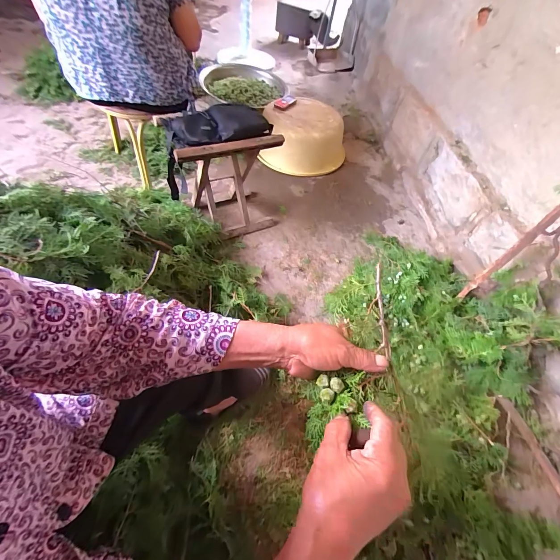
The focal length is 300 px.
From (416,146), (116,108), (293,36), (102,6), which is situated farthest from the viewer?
(293,36)

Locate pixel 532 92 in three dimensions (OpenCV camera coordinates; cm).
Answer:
(73.3, -54.5, 85.9)

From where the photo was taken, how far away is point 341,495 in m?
0.222

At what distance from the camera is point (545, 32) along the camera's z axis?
2.753 feet

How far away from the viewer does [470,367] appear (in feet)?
2.716

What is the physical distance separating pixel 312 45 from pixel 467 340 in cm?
222.4

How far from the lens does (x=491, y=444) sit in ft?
2.165

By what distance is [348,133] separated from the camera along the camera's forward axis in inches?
59.76

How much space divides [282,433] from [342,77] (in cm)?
206.3

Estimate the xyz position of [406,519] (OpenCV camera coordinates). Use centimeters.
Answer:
(25.6, 48.4, 59.8)

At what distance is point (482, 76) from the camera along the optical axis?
1089 mm

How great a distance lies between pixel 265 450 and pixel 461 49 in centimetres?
151.2

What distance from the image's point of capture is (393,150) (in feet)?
4.817

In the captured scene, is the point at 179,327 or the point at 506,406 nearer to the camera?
the point at 179,327

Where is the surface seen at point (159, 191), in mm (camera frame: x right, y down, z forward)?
(-443, -326, 1091)

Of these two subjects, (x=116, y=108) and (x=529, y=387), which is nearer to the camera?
(x=529, y=387)

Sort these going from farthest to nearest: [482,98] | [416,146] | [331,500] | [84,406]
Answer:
[416,146] > [482,98] > [84,406] > [331,500]

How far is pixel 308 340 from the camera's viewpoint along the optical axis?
12.36 inches

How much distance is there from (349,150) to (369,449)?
4.995 ft

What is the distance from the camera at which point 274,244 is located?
1052 mm

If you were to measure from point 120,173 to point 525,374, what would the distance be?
1.447 m

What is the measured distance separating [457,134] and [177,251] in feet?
3.612

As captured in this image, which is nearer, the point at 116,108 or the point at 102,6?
the point at 102,6
